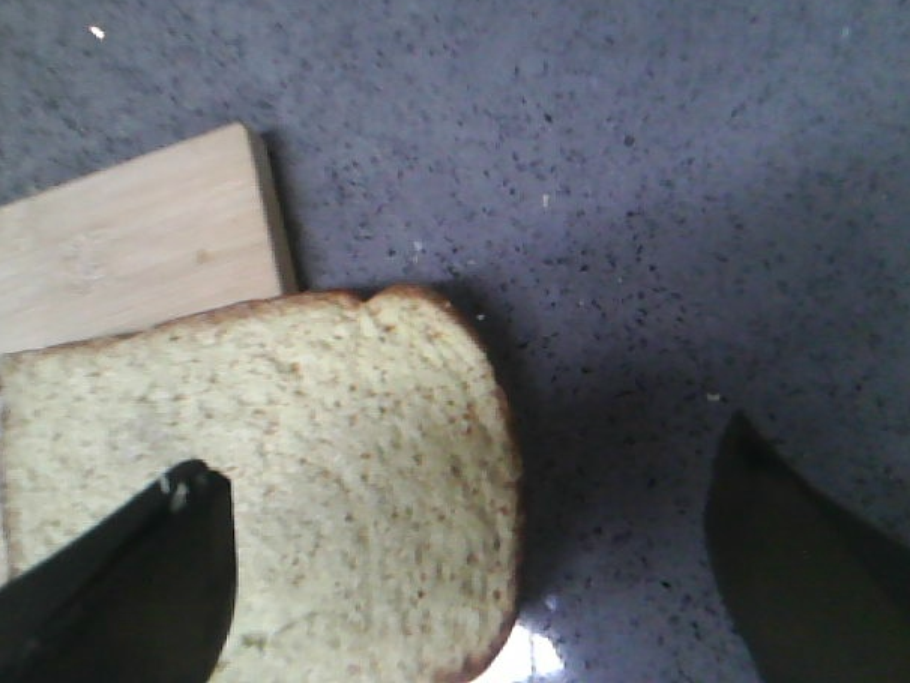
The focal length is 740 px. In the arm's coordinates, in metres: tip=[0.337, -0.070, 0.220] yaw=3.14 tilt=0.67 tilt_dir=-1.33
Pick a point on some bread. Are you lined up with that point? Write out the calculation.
Bread: at (353, 416)
Going straight down, the gripper lands at: (525, 513)
Gap right in the image ≈ -0.044 m
Gap up in the image ≈ 0.026 m
Image right, in the arm's axes = (cos(yaw), sin(yaw)) = (cos(3.14), sin(3.14)) = (-1.000, 0.002)
Image up, in the arm's axes = (-sin(yaw), cos(yaw)) = (-0.002, -1.000)
Move = gap right × image right + gap up × image up = -0.044 × (-1.000, 0.002) + 0.026 × (-0.002, -1.000) = (0.044, -0.026) m
New position = tip + move = (0.337, -0.070) + (0.044, -0.026) = (0.381, -0.096) m
Distance to move = √(0.044² + (-0.026)²) = 0.051 m
Lined up (within 0.02 m)? 0.051 ≥ 0.02, so no
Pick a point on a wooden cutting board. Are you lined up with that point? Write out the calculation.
Wooden cutting board: at (173, 233)
Going straight down, the gripper lands at: (525, 513)
Gap right in the image ≈ -0.110 m
Gap up in the image ≈ 0.090 m
Image right, in the arm's axes = (cos(yaw), sin(yaw)) = (cos(3.14), sin(3.14)) = (-1.000, 0.002)
Image up, in the arm's axes = (-sin(yaw), cos(yaw)) = (-0.002, -1.000)
Move = gap right × image right + gap up × image up = -0.110 × (-1.000, 0.002) + 0.090 × (-0.002, -1.000) = (0.110, -0.090) m
New position = tip + move = (0.337, -0.070) + (0.110, -0.090) = (0.447, -0.160) m
Distance to move = √(0.110² + (-0.090)²) = 0.142 m
Lined up (within 0.02 m)? 0.142 ≥ 0.02, so no
